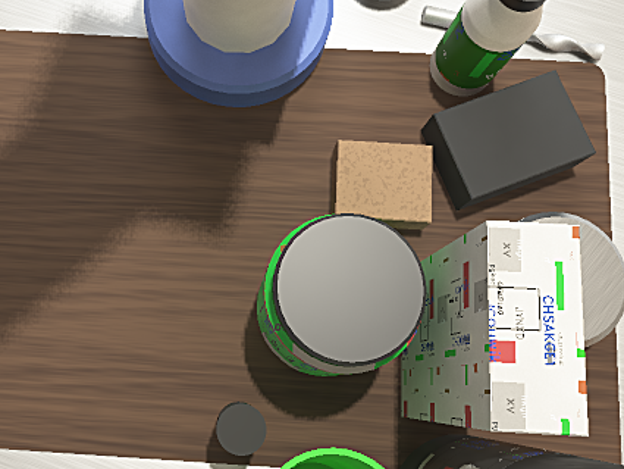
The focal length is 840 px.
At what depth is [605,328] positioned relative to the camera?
0.53 metres

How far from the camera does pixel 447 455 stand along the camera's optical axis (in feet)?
1.57

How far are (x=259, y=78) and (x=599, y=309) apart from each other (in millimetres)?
251

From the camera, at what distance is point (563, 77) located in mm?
598

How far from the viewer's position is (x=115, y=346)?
1.750ft

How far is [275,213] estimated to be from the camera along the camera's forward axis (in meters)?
0.56

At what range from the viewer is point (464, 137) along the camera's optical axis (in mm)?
544

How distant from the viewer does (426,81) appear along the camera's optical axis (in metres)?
0.59

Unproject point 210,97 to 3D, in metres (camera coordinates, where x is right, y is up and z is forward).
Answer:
(-0.067, 0.091, 0.553)

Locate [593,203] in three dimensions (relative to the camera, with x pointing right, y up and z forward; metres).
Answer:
(0.185, 0.021, 0.584)

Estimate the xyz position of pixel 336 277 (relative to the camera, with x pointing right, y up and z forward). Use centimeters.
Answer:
(1.2, -2.1, 43.4)

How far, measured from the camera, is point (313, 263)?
434 mm

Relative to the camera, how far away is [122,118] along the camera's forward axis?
1.837 ft
